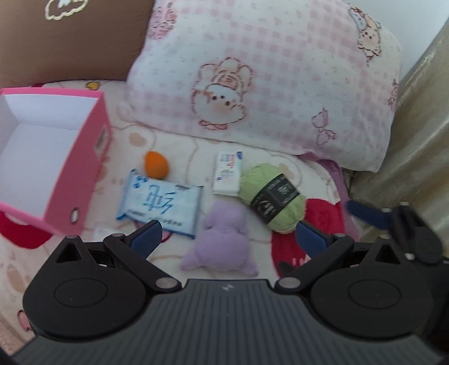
[request] Compared to 2.2cm, is the small white box located at (227, 172) wider?
[reply] yes
[request] Can you tell me which is farther away, the green yarn ball or the pink checked pillow? Answer in a sentence.
[reply] Of the green yarn ball and the pink checked pillow, the one with the larger depth is the pink checked pillow.
[request] What depth does the camera see the small white box located at (227, 172) at? Answer in a sentence.
[reply] The distance from the camera to the small white box located at (227, 172) is 35.0cm.
[request] I want the one farther from the camera, the open pink box located at (78, 174) or the blue tissue pack. Answer in a sentence.
[reply] Of the open pink box located at (78, 174) and the blue tissue pack, the one farther from the camera is the blue tissue pack.
[request] need distance the brown cushion located at (75, 39) to the pink checked pillow located at (266, 78)
Answer in a sentence.
[reply] The straight-line distance between the brown cushion and the pink checked pillow is 41.6cm.
